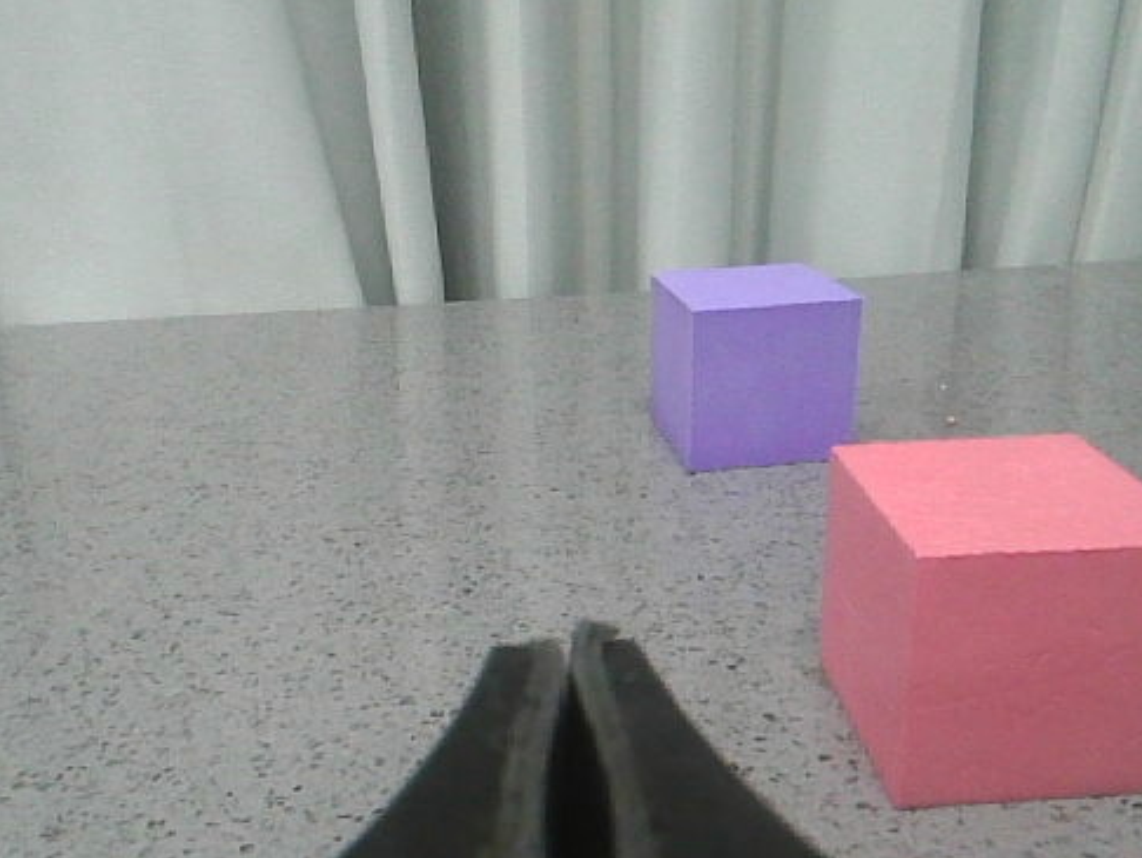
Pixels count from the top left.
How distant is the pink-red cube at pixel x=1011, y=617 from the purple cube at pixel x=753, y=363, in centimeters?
Around 18.5 cm
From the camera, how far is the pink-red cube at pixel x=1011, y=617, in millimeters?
Around 226 mm
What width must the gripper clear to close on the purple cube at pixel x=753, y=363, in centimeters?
Around 7.9 cm
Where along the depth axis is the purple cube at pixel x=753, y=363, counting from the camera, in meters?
Around 0.398 m
